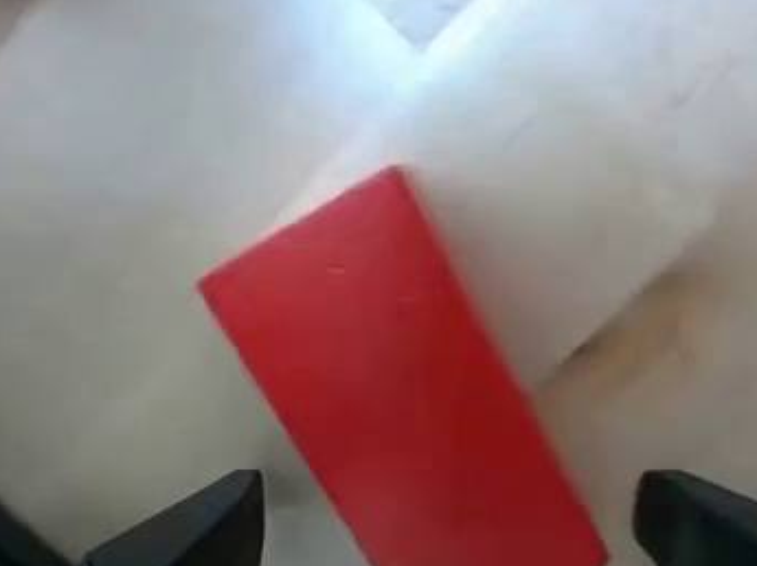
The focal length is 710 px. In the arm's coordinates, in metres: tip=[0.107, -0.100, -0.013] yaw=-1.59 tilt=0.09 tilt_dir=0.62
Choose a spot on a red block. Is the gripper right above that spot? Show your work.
Red block: pixel (402, 400)
Going straight down, the gripper lands at: (451, 503)
Offset right in the picture ≈ -0.007 m
Offset up in the picture ≈ 0.022 m
Picture right, in the arm's axes = (cos(yaw), sin(yaw)) = (cos(-1.59), sin(-1.59)) = (-0.019, -1.000)
Picture up, in the arm's axes = (-sin(yaw), cos(yaw)) = (1.000, -0.019)
Move = offset right × picture right + offset up × picture up = -0.007 × (-0.019, -1.000) + 0.022 × (1.000, -0.019) = (0.022, 0.007) m
Target = tip + move = (0.107, -0.100) + (0.022, 0.007) = (0.129, -0.093) m
Distance to move = √(0.022² + 0.007²) = 0.023 m
Lined up (within 0.02 m)? 0.023 ≥ 0.02, so no
